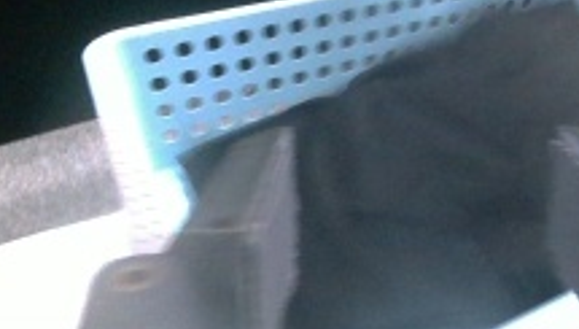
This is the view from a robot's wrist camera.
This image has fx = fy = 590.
depth check: the spot at 300,109 vs the spot at 106,6, which is farther
Answer:
The spot at 106,6
depth check: the spot at 434,314 vs the basket wall at 246,57, which is farther
Answer:
The basket wall at 246,57
Report the point-to-point distance between the basket wall at 246,57 and the cloth at 434,101. In cm, please. A rough figure will do.
Answer:
Approx. 11 centimetres
Depth reading at the spot at 459,60 (cm)? A rough figure will do.
Answer:
Approx. 34 centimetres
